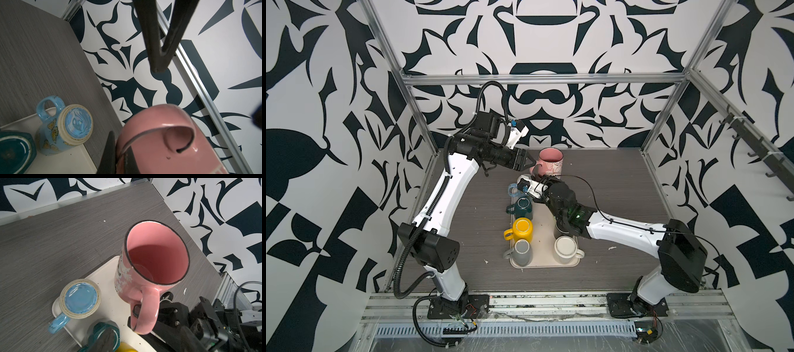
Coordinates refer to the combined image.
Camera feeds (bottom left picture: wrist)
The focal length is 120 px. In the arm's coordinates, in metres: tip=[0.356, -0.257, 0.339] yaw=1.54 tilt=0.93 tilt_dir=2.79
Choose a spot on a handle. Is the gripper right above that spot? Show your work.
Handle: at (148, 307)
Spot straight below the gripper: (131, 331)
Error right in the picture ≈ 0.009 m
Error up in the picture ≈ 0.022 m
Picture right, in the arm's axes = (cos(yaw), sin(yaw)) = (cos(1.54), sin(1.54)) = (0.031, 1.000)
Picture up, in the arm's axes = (-sin(yaw), cos(yaw)) = (-1.000, 0.031)
Move = error right * picture right + error up * picture up = 0.009 * (0.031, 1.000) + 0.022 * (-1.000, 0.031) = (-0.022, 0.010) m
Target = tip + move = (0.356, -0.257) + (-0.022, 0.010) = (0.334, -0.247) m
Length of the move = sqrt((-0.022)^2 + 0.010^2) = 0.024 m
Lined up (within 0.02 m)? 0.024 >= 0.02, so no
